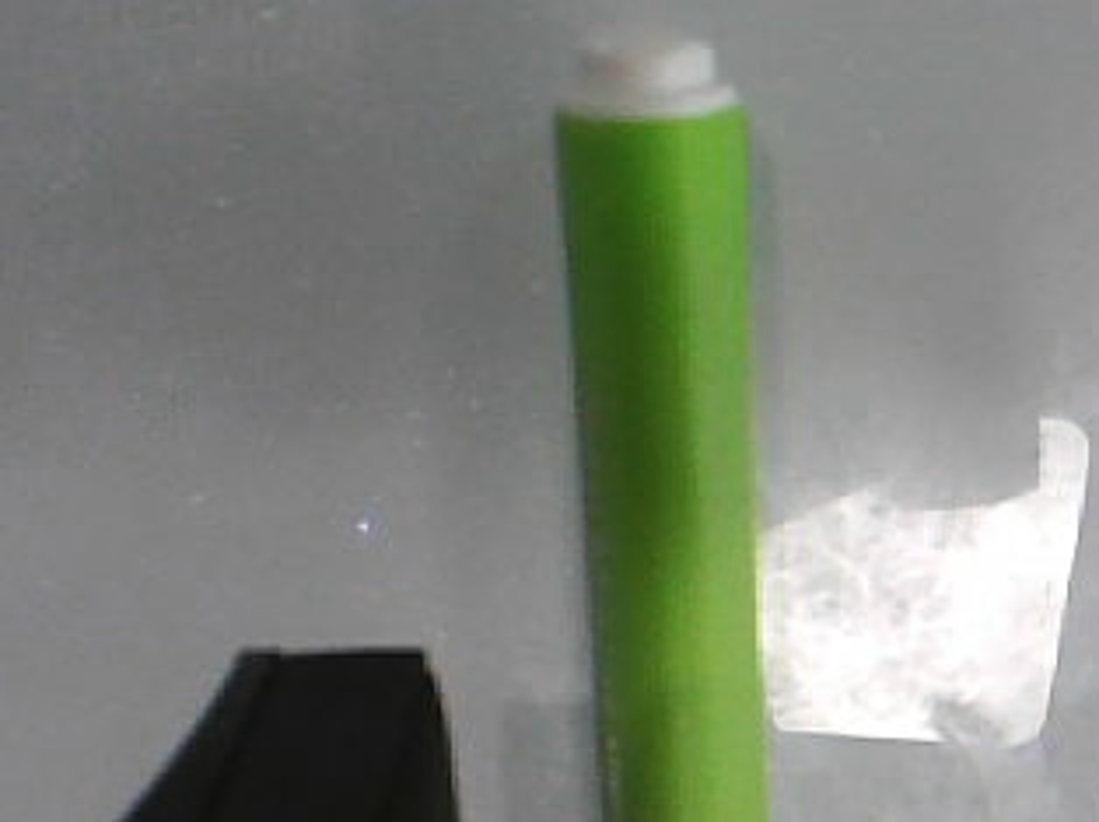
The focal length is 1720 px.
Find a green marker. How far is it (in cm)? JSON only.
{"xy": [652, 138], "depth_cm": 13.8}
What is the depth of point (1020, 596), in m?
0.163
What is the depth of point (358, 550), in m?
0.158
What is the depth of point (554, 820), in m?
0.166
